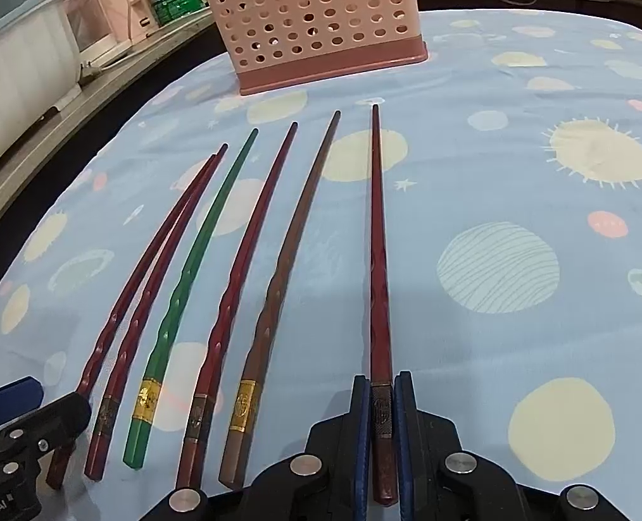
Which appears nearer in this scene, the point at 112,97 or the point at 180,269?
the point at 180,269

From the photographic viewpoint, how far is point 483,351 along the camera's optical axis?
0.123 metres

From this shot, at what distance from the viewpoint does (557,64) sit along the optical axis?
252mm

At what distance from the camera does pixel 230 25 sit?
317 millimetres

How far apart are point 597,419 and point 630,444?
0.014 metres

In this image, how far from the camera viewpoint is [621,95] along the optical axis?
0.663ft

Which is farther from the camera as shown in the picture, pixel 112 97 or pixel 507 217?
pixel 112 97

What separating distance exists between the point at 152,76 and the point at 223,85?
0.218m

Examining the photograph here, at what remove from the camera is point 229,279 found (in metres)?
0.183

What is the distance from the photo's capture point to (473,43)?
0.317 m

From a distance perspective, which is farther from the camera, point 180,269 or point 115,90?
point 115,90

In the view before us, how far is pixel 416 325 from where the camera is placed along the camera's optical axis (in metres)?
0.138

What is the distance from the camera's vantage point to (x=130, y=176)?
319 mm

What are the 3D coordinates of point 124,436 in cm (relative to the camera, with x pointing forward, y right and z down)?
(14.4, -8.9, 7.3)

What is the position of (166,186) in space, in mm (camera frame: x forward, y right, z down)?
(277, -118, -56)

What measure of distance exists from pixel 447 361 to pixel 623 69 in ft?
1.015

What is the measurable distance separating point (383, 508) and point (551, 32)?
0.447 meters
